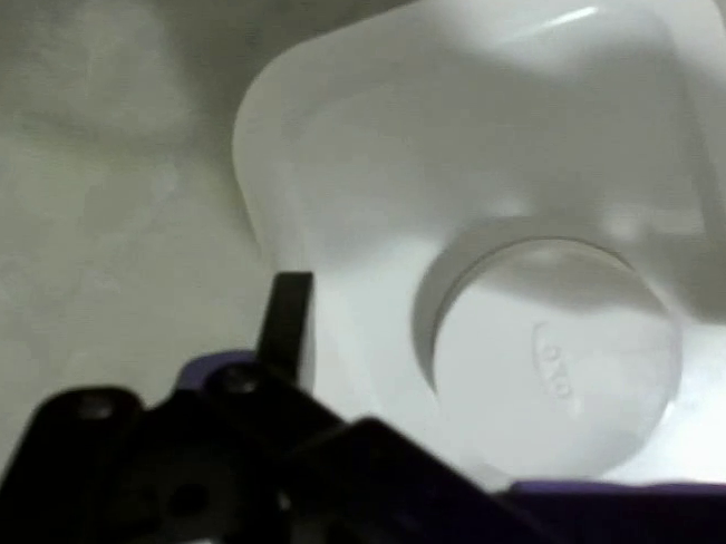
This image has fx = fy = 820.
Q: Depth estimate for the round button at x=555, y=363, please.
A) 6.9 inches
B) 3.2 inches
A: A)
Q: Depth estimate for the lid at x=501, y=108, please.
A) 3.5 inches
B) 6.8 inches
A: B)
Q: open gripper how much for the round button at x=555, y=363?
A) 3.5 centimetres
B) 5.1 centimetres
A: B)
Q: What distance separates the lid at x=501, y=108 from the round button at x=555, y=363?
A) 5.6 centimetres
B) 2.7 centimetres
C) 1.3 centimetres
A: A)
